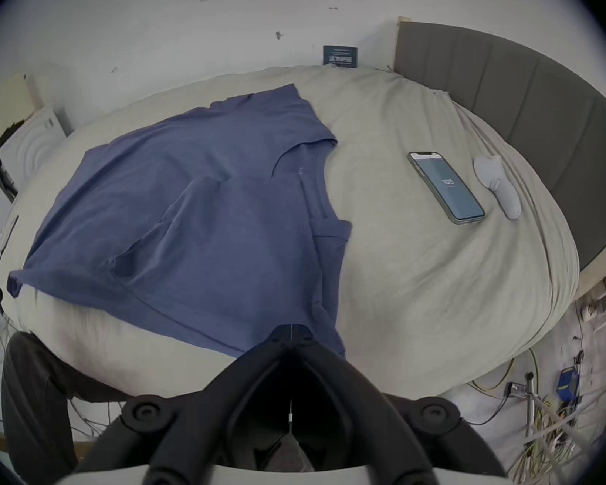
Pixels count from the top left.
what's the gap in depth from the point at x=228, y=328 to the point at x=321, y=111 8.3 inches behind.
what's the gap in depth from the point at x=317, y=361 to the point at x=424, y=258 5.0 inches behind.
Tell me how far into the scene the point at x=197, y=183 sits, measured from the camera. I'd say 9.4 inches.
How far does the camera sit from the point at x=460, y=212? Looks like 9.1 inches.
How far off is the point at x=378, y=208 from whoever took this picture? The camera is 9.4 inches from the point at x=378, y=208.
The point at x=197, y=183 from the point at x=424, y=258, distance? My estimate is 11.1 inches.
